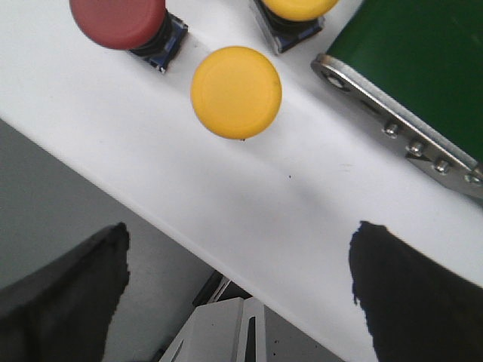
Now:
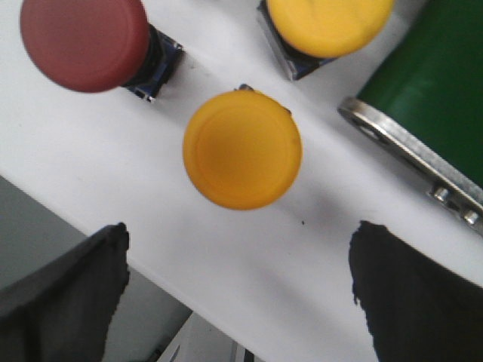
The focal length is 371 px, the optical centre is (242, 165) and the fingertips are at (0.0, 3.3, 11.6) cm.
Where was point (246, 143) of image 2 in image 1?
[239, 84]
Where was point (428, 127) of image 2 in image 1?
[377, 71]
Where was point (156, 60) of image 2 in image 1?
[167, 34]
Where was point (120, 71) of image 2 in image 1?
[143, 32]
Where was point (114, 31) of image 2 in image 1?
[141, 0]
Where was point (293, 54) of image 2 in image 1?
[277, 27]
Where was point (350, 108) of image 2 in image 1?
[319, 60]
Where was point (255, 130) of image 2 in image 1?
[246, 74]
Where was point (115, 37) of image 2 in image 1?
[141, 3]
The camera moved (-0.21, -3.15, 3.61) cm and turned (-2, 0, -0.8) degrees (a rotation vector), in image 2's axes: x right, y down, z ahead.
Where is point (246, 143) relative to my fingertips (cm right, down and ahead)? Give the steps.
Match in image 1: (239, 84)
Lens distortion: small
Corrected for the turn = (239, 84) rotated by (2, 0, 0.8) degrees = (240, 70)
Shift in y = 70 - 143 = -73 px
Pixels from centre = 70 - 165 = -95 px
Depth = (focal length * move down - pixels from centre * move ahead) / shift = (371 * (-3.15) - (-95) * 3.61) / (-73) = (-1168.65 - (-342.95)) / (-73) = -825.7 / (-73) = 11.3 cm
Right of the camera = (x - centre x) * depth / focal length = (246 - 242) * 11.3 / 371 = 0.1 cm
Down from the camera = (y - centre y) * depth / focal length = (143 - 165) * 11.3 / 371 = -0.7 cm
From the fingertips = (right, down, depth) - fingertips = (0.1, -0.7, 11.3) - (0.0, 3.3, 11.6) = (0.1, -4.0, -0.3) cm
Between the fingers? no
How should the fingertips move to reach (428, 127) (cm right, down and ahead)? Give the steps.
Match in image 1: (377, 71)
Lens distortion: small
Corrected for the turn = (377, 71) rotated by (2, 0, 0.8) degrees = (380, 59)
Shift in y = 59 - 127 = -68 px
Pixels from centre = 59 - 165 = -106 px
Depth = (focal length * move down - pixels from centre * move ahead) / shift = (371 * (-3.15) - (-106) * 3.61) / (-68) = (-1168.65 - (-382.66)) / (-68) = -785.99 / (-68) = 11.6 cm
Right of the camera = (x - centre x) * depth / focal length = (428 - 242) * 11.6 / 371 = 5.8 cm
Down from the camera = (y - centre y) * depth / focal length = (127 - 165) * 11.6 / 371 = -1.2 cm
From the fingertips = (right, down, depth) - fingertips = (5.8, -1.2, 11.6) - (0.0, 3.3, 11.6) = (5.8, -4.5, 0.0) cm
Between the fingers? no
